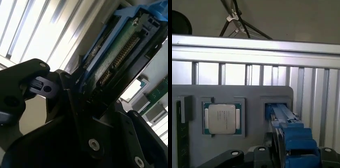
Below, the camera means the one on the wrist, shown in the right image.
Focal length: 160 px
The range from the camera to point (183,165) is 234 millimetres.
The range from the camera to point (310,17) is 1051 millimetres.
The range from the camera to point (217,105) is 236 millimetres.
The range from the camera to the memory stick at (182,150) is 234 millimetres.
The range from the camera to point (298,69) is 249 millimetres.
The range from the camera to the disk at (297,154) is 100 millimetres.
